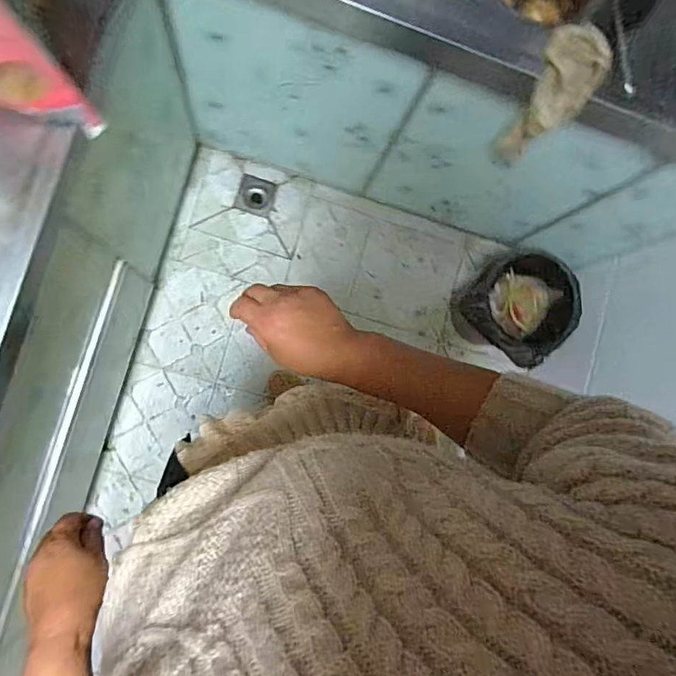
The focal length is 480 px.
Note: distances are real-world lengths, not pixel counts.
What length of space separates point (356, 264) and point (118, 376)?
708mm

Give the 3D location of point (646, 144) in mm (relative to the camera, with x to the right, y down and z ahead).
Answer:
(568, -355, 898)

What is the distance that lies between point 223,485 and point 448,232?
1.237 metres

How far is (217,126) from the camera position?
1.121 metres

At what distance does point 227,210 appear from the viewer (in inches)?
54.08

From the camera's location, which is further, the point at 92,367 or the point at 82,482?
the point at 82,482

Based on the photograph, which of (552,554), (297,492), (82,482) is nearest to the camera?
(552,554)

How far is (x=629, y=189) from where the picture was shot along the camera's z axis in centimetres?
101.2

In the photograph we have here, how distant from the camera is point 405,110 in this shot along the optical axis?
2.944 ft

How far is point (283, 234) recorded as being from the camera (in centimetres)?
139.5

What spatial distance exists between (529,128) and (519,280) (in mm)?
610

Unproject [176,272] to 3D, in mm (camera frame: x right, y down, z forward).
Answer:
(-442, -178, 1327)

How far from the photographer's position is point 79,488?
103.1 centimetres

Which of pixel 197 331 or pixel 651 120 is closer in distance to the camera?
pixel 651 120

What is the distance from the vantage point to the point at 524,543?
7.42 inches

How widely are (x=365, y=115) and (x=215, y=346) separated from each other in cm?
73.1

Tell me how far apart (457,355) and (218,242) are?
0.758 m

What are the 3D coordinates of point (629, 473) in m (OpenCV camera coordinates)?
(0.123, 0.058, 0.204)

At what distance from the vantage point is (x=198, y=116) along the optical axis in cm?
110.7

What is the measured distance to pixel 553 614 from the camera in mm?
163

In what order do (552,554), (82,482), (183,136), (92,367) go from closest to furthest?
(552,554) < (92,367) < (82,482) < (183,136)

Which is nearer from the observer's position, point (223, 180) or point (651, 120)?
point (651, 120)

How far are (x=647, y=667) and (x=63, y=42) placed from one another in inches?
29.55
